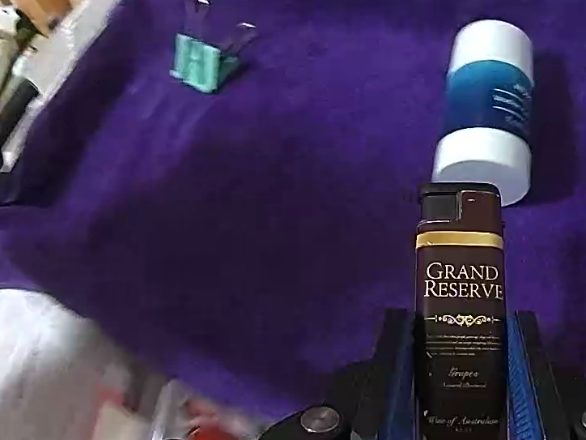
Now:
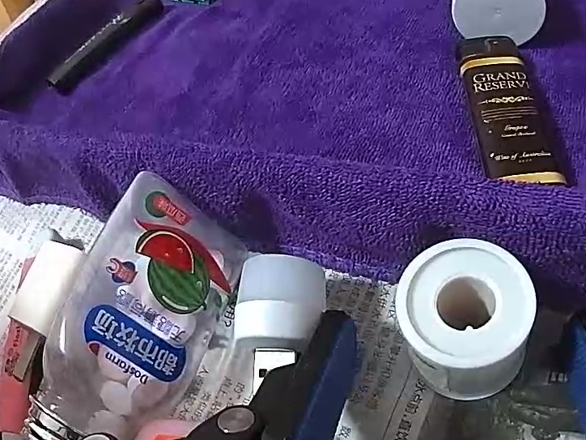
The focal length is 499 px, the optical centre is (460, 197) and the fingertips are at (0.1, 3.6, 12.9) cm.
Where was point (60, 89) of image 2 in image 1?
[85, 184]
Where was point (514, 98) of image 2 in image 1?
[470, 319]
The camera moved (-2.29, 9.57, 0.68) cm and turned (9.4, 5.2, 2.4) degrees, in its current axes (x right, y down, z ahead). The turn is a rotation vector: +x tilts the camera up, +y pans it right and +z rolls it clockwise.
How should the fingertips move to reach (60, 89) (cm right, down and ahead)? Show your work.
In image 1: (85, 184)
Lens distortion: too large to triangulate
Estimated depth ~ 19.1 cm
Right of the camera ~ -20.7 cm
Down from the camera ~ -5.6 cm
From the fingertips = (right, down, depth) - fingertips = (-20.7, -5.6, 19.1) - (0.1, 3.6, 12.9) = (-20.8, -9.2, 6.2) cm
Between the fingers? no
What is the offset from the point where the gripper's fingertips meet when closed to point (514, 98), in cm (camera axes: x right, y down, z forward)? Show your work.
In image 1: (470, 319)
Lens distortion: small
Corrected for the turn = (470, 319) rotated by (-9.4, -5.2, -2.4) degrees = (431, 411)
Disparity in y = 411 - 98 = 313 px
Pixels from centre = 411 - 197 = 214 px
Depth = (focal length * move down - pixels from centre * move ahead) / disparity = (499 * 9.57 - 214 * 0.68) / 313 = (4775.43 - 145.52) / 313 = 4629.91 / 313 = 14.8 cm
Right of the camera = (x - centre x) * depth / focal length = (514 - 460) * 14.8 / 499 = 1.6 cm
Down from the camera = (y - centre y) * depth / focal length = (98 - 197) * 14.8 / 499 = -2.9 cm
From the fingertips = (right, down, depth) - fingertips = (1.6, -2.9, 14.8) - (0.1, 3.6, 12.9) = (1.5, -6.5, 1.9) cm
Between the fingers? no
